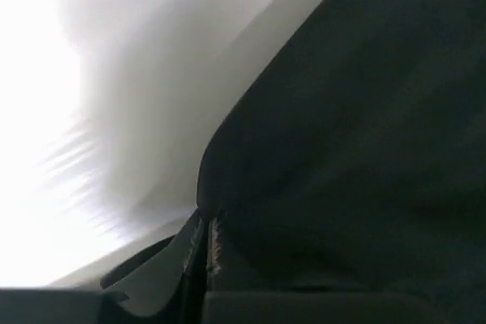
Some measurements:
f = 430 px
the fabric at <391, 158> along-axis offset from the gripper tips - 0.034 m.
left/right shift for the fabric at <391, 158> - 0.075 m right.
